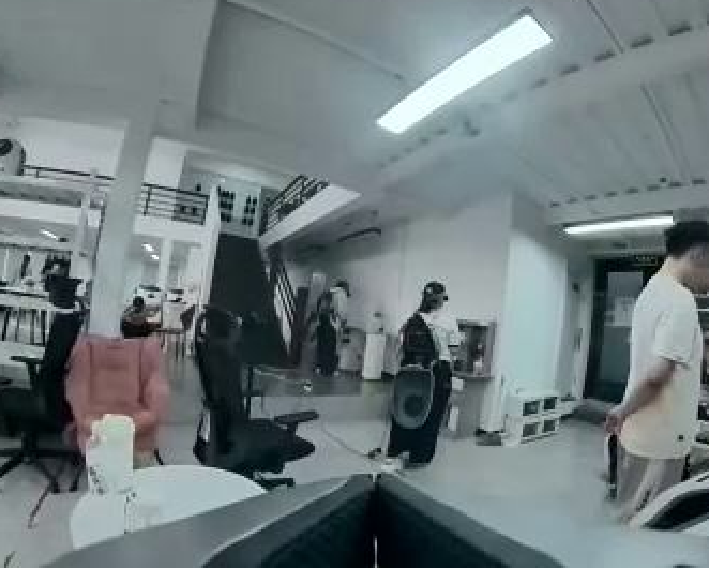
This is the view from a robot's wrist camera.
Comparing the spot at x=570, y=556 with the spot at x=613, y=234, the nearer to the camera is the spot at x=570, y=556.
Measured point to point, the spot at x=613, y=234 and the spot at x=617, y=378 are 2.18 meters apart.
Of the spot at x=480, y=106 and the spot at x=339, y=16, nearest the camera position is the spot at x=339, y=16.
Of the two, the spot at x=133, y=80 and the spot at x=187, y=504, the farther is the spot at x=133, y=80.
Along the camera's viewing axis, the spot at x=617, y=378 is 3.92 meters out.
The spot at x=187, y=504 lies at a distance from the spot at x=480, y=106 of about 2.81 meters.
